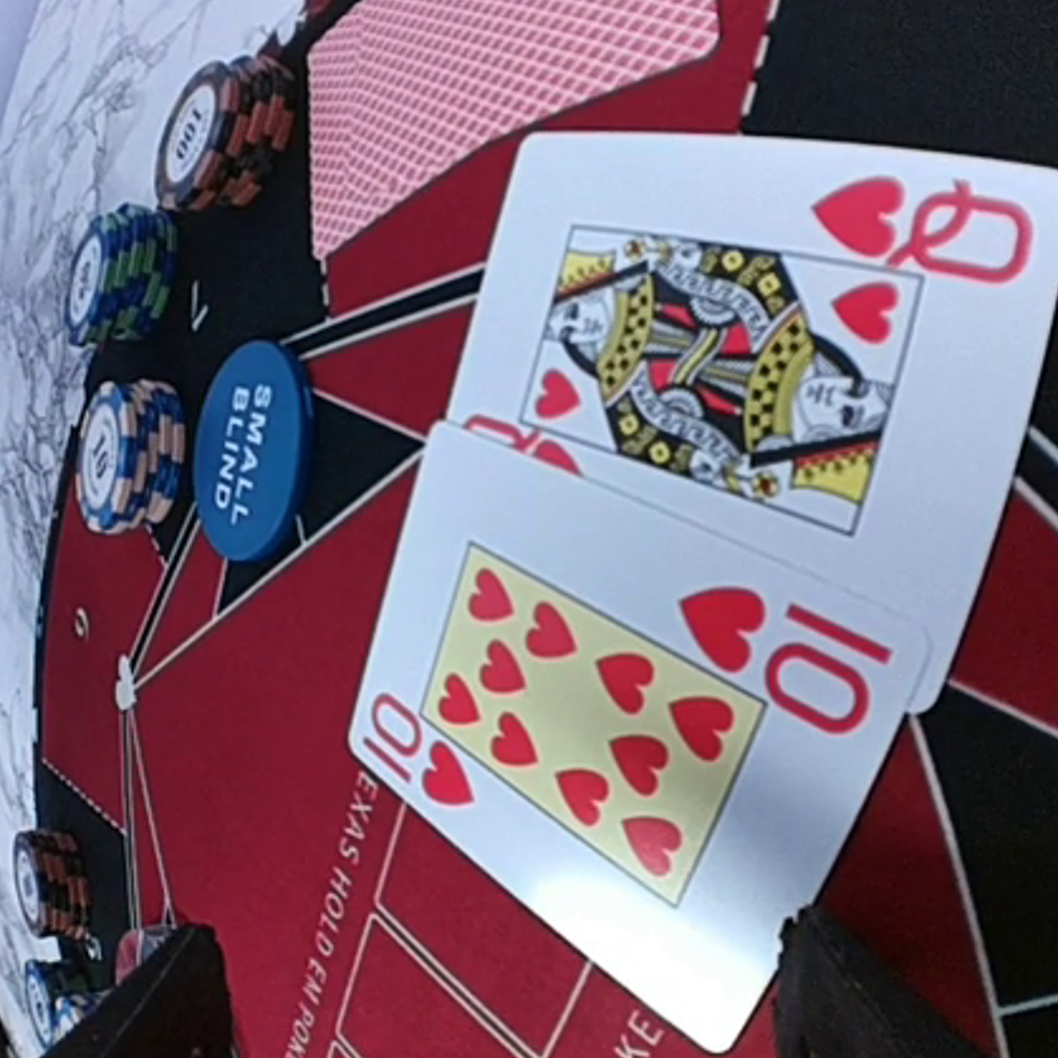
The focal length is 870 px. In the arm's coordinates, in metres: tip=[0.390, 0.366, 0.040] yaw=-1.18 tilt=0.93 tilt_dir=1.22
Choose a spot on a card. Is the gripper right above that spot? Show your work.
Card: at (627, 705)
Going straight down, the gripper lands at: (634, 918)
Gap right in the image: about -0.001 m
Gap up in the image: about 0.031 m
Image right, in the arm's axes = (cos(yaw), sin(yaw)) = (cos(-1.18), sin(-1.18)) = (0.381, -0.925)
Image up, in the arm's axes = (-sin(yaw), cos(yaw)) = (0.925, 0.381)
Move = gap right * image right + gap up * image up = -0.001 * (0.381, -0.925) + 0.031 * (0.925, 0.381) = (0.028, 0.013) m
Goal = tip + move = (0.390, 0.366) + (0.028, 0.013) = (0.418, 0.379) m
Distance to move = sqrt(0.028^2 + 0.013^2) = 0.031 m
Lined up (within 0.02 m)? 0.031 >= 0.02, so no
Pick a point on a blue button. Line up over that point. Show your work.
Blue button: at (251, 448)
Going straight down, the gripper lands at: (634, 918)
Gap right in the image: about -0.095 m
Gap up in the image: about 0.080 m
Image right, in the arm's axes = (cos(yaw), sin(yaw)) = (cos(-1.18), sin(-1.18)) = (0.381, -0.925)
Image up, in the arm's axes = (-sin(yaw), cos(yaw)) = (0.925, 0.381)
Move = gap right * image right + gap up * image up = -0.095 * (0.381, -0.925) + 0.080 * (0.925, 0.381) = (0.038, 0.118) m
Goal = tip + move = (0.390, 0.366) + (0.038, 0.118) = (0.428, 0.484) m
Distance to move = sqrt(0.038^2 + 0.118^2) = 0.124 m
Lined up before moving (within 0.02 m)? 0.124 >= 0.02, so no
